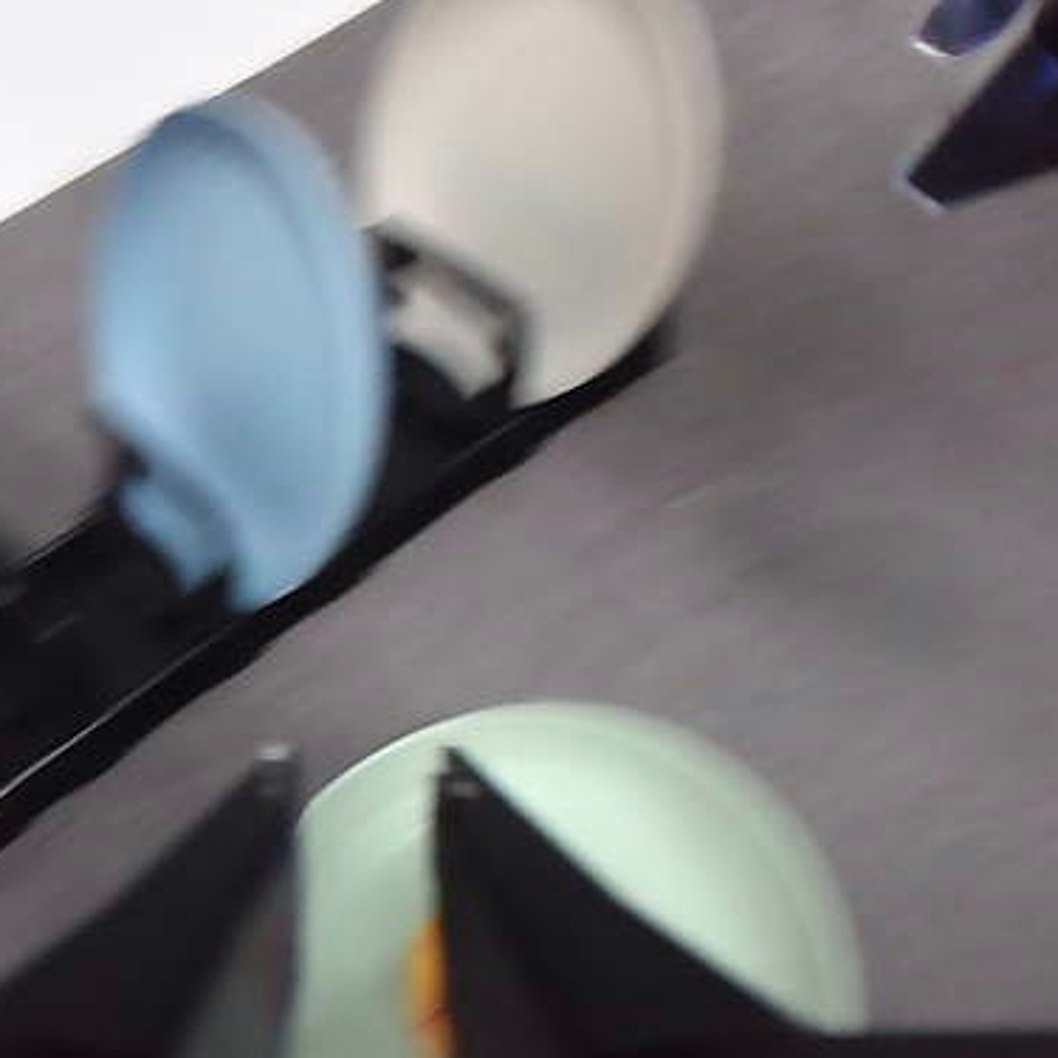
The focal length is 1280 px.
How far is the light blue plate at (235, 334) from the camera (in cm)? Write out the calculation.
Real size ≈ 19.7 cm
Edge pixels: (191, 109), (280, 595)
Size in the image = sqrt((280 - 191)^2 + (595 - 109)^2) = 494 px
Depth = focal length * real size / size in the image = 1280 * 19.7 / 494 = 51.0 cm
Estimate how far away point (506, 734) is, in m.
0.479
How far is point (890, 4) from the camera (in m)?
0.752
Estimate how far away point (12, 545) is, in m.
0.624
